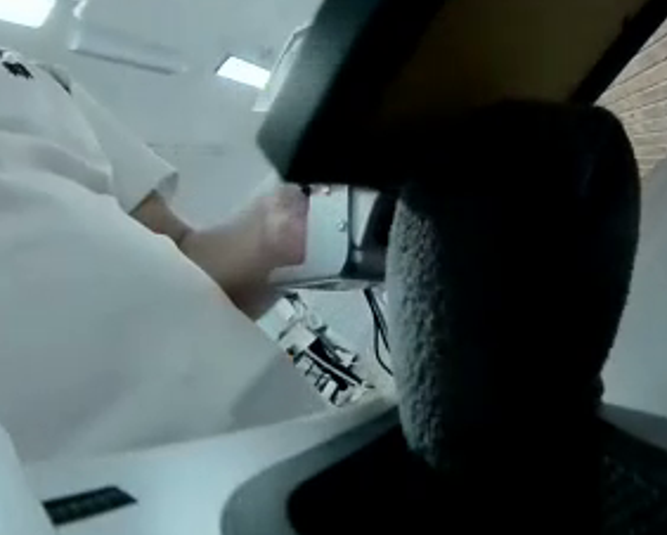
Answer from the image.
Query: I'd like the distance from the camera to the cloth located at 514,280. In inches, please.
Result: 2.5 in
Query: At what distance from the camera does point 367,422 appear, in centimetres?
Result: 8.4 cm
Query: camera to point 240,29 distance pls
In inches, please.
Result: 119.2 in
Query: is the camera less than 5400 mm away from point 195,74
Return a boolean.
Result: True
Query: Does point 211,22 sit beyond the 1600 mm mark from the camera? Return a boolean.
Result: True
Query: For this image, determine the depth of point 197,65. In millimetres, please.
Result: 3219 mm
